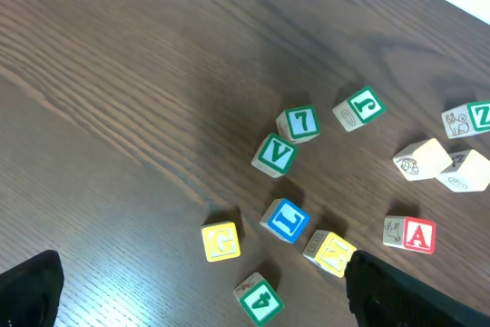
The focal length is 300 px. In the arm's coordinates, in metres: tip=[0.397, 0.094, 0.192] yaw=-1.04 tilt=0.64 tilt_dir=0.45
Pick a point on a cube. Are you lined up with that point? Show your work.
Cube: pixel (419, 237)
Where the gripper would land if it went straight down: (188, 233)
Offset right in the image ≈ 0.212 m
Offset up in the image ≈ -0.002 m
Image right, in the arm's axes = (cos(yaw), sin(yaw)) = (cos(-1.04), sin(-1.04)) = (0.506, -0.862)
Image up, in the arm's axes = (-sin(yaw), cos(yaw)) = (0.862, 0.506)
Move = offset right × image right + offset up × image up = 0.212 × (0.506, -0.862) + (-0.002) × (0.862, 0.506) = (0.106, -0.184) m
New position = tip + move = (0.397, 0.094) + (0.106, -0.184) = (0.503, -0.090) m
Distance to move = √(0.106² + (-0.184)²) = 0.212 m
Lined up (within 0.02 m)? 0.212 ≥ 0.02, so no
